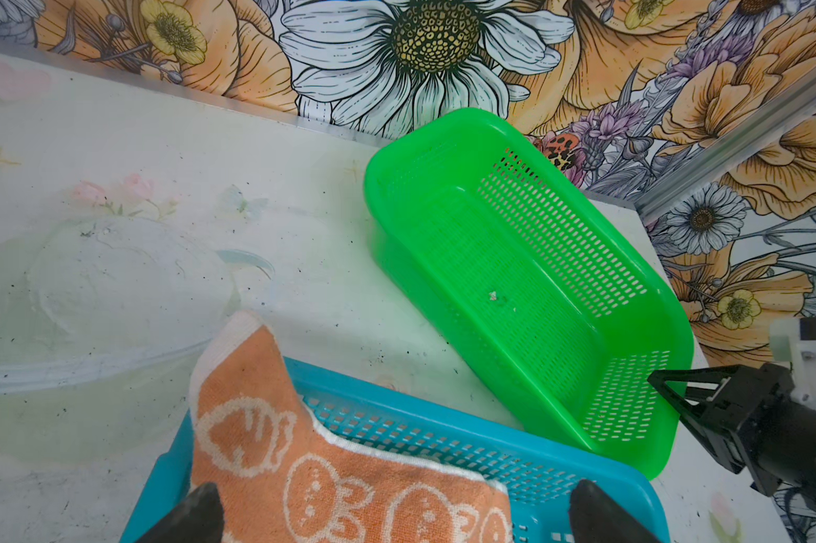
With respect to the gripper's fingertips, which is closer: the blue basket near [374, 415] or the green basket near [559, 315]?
blue basket
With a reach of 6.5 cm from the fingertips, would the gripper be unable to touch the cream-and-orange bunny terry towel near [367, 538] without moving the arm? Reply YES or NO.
YES.
